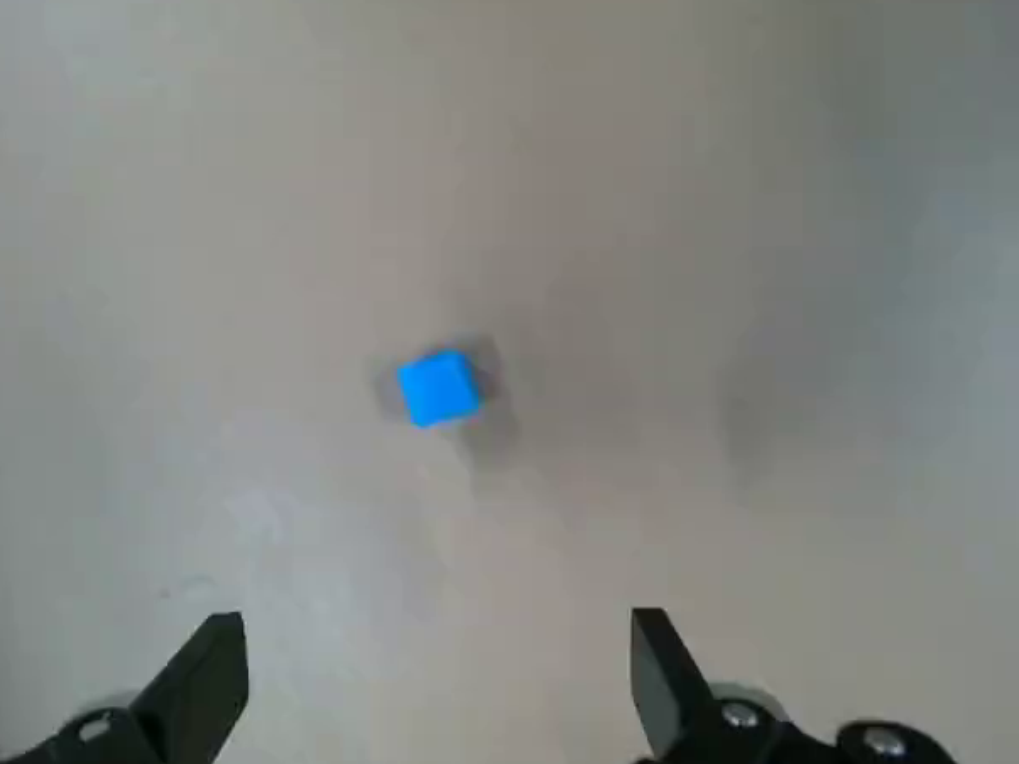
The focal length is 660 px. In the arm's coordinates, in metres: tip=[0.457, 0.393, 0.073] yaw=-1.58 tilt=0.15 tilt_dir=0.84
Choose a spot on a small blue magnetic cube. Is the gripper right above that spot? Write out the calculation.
Small blue magnetic cube: at (438, 386)
Spot straight below the gripper: (479, 540)
Error right in the picture: about -0.009 m
Error up in the picture: about 0.054 m
Picture right, in the arm's axes = (cos(yaw), sin(yaw)) = (cos(-1.58), sin(-1.58)) = (-0.009, -1.000)
Picture up, in the arm's axes = (-sin(yaw), cos(yaw)) = (1.000, -0.009)
Move = error right * picture right + error up * picture up = -0.009 * (-0.009, -1.000) + 0.054 * (1.000, -0.009) = (0.054, 0.009) m
Goal = tip + move = (0.457, 0.393) + (0.054, 0.009) = (0.511, 0.402) m
Length of the move = sqrt(0.054^2 + 0.009^2) = 0.055 m
Lined up (within 0.02 m)? 0.055 >= 0.02, so no
